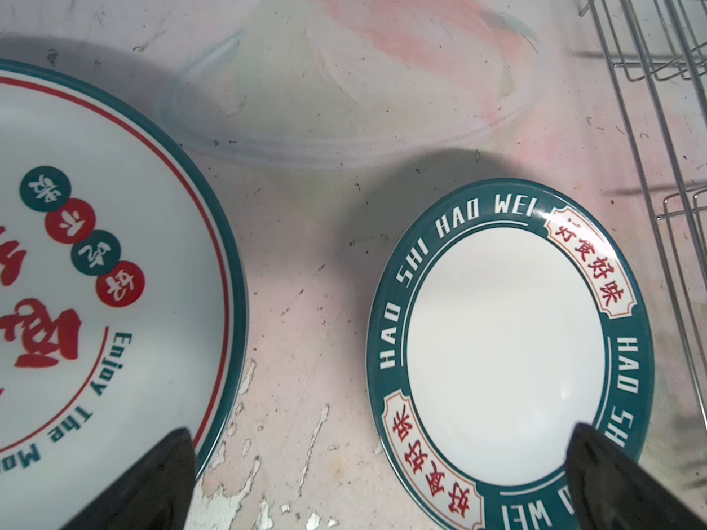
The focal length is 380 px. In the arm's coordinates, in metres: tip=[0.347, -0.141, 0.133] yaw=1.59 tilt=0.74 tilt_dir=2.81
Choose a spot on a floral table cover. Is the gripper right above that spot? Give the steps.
Floral table cover: pixel (320, 0)
Spot straight below the gripper: (308, 373)
Gap right in the picture ≈ -0.001 m
Gap up in the picture ≈ 0.220 m
Picture right, in the arm's axes = (cos(yaw), sin(yaw)) = (cos(1.59), sin(1.59)) = (-0.019, 1.000)
Picture up, in the arm's axes = (-sin(yaw), cos(yaw)) = (-1.000, -0.019)
Move = gap right · picture right + gap up · picture up = -0.001 · (-0.019, 1.000) + 0.220 · (-1.000, -0.019) = (-0.220, -0.005) m
Goal = tip + move = (0.347, -0.141) + (-0.220, -0.005) = (0.127, -0.146) m
Distance to move = √((-0.220)² + (-0.005)²) = 0.220 m
Lined up (within 0.02 m)? 0.220 ≥ 0.02, so no
